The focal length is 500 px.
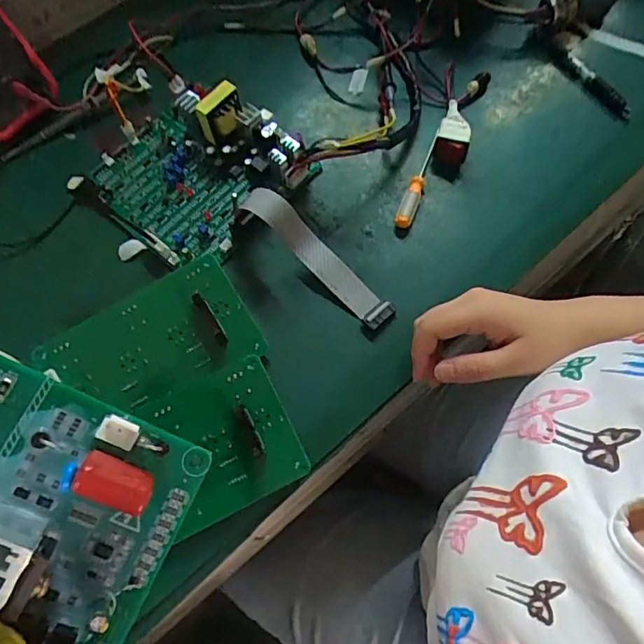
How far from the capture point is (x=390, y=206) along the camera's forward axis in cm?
47.3

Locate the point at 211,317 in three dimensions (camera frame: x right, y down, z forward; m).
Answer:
(-0.092, -0.004, 0.414)

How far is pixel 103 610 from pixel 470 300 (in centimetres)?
29.9

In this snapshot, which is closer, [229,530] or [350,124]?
[229,530]

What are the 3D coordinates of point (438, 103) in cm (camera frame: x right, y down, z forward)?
(11.8, -22.1, 50.6)

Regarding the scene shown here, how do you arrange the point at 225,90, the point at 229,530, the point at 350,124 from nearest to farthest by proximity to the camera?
the point at 229,530 < the point at 225,90 < the point at 350,124

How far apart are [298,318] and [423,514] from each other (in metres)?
0.30

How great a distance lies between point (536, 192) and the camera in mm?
479

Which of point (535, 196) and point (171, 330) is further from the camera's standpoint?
point (535, 196)

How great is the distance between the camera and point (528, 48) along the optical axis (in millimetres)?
541

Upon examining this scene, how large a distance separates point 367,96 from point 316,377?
0.942ft

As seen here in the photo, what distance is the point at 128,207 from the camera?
1.557ft

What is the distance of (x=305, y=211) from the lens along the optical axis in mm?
473

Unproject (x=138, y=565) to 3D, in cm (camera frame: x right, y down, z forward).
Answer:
(-6.0, 8.0, 16.5)

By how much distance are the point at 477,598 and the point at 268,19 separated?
0.55 meters

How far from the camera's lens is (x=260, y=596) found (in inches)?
21.41

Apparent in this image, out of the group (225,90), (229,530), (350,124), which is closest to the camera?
(229,530)

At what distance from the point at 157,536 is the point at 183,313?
266 millimetres

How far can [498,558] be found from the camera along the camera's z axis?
25.2 cm

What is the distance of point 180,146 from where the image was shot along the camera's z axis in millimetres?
482

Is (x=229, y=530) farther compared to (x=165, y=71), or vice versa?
(x=165, y=71)

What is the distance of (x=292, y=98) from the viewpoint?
1.715 feet

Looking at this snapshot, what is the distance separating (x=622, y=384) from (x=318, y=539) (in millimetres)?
387
